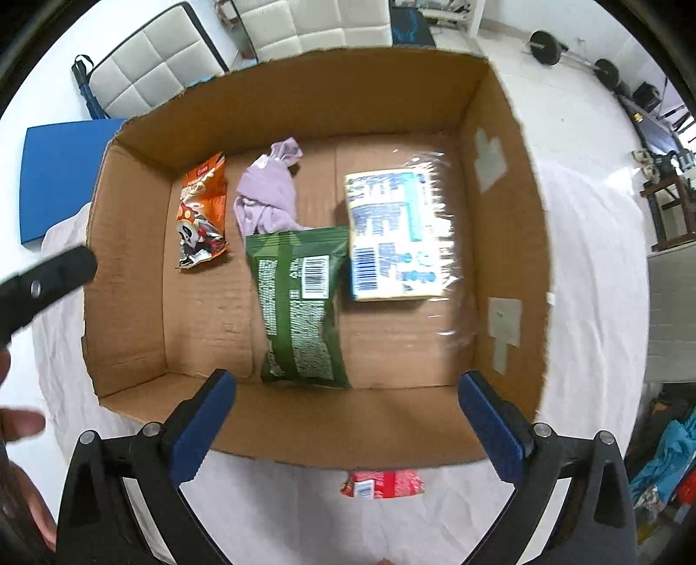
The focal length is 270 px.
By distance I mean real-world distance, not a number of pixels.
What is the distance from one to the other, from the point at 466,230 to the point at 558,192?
104 mm

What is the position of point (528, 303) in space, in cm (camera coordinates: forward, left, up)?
(12.4, -9.8, -0.7)

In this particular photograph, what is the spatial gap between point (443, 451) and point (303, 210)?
18.9 centimetres

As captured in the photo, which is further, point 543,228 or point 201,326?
point 201,326

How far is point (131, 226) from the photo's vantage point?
17.0cm

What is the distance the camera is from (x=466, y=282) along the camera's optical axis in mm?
192

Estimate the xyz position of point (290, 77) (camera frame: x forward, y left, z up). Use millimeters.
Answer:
(126, 39, 137)

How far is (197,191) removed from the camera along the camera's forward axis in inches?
7.54

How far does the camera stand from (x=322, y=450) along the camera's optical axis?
4.85 inches

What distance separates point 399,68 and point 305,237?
13.1 centimetres

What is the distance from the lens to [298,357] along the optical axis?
18.1 centimetres

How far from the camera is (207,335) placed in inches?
8.11

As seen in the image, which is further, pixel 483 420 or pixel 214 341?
pixel 214 341

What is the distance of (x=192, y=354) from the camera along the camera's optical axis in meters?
0.207

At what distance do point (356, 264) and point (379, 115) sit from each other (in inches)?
4.80

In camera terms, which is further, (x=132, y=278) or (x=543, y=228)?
(x=132, y=278)

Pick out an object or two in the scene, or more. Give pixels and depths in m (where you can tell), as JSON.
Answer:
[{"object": "orange panda-print snack bag", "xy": [202, 213], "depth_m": 0.194}, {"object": "red wrapper", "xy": [383, 483], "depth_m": 0.171}, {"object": "crumpled lilac cloth", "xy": [267, 195]}, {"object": "open brown cardboard box", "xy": [304, 108], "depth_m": 0.162}]

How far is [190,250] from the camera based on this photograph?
0.196 m
